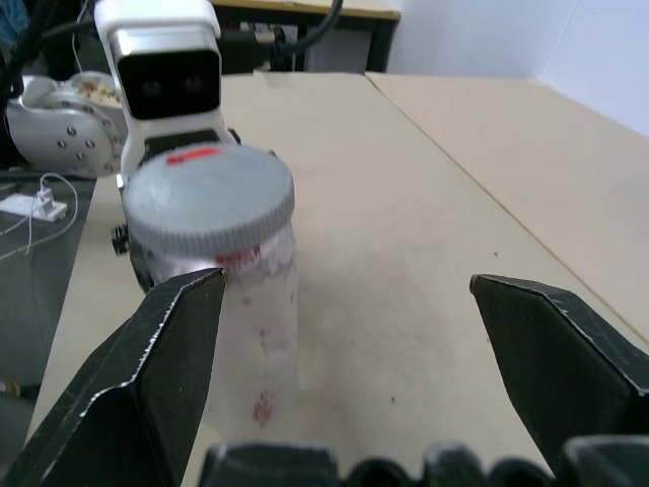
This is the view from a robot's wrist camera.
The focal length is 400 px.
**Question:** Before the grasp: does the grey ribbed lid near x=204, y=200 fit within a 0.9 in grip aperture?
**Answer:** no

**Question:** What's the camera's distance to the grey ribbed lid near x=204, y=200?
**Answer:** Its depth is about 11.1 cm.

